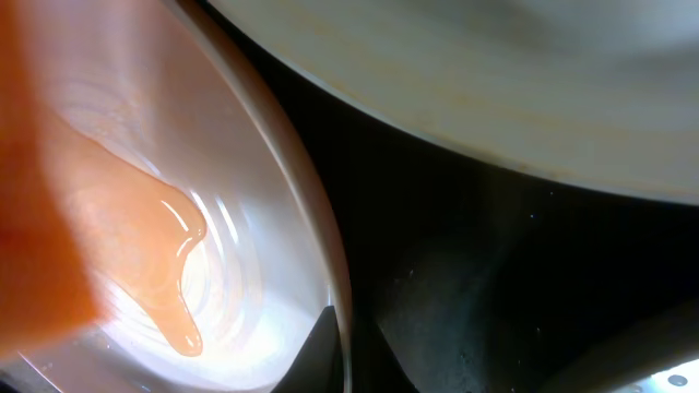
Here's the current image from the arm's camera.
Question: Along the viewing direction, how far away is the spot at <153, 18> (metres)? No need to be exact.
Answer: Approximately 0.08 metres

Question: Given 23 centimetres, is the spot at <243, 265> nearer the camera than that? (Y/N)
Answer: Y

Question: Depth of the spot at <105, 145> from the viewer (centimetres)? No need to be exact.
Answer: Approximately 11 centimetres

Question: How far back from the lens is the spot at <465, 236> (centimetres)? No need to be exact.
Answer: Approximately 8 centimetres

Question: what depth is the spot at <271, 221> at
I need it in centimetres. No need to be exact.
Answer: Approximately 10 centimetres

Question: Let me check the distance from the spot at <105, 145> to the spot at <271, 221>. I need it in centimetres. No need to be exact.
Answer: Approximately 6 centimetres

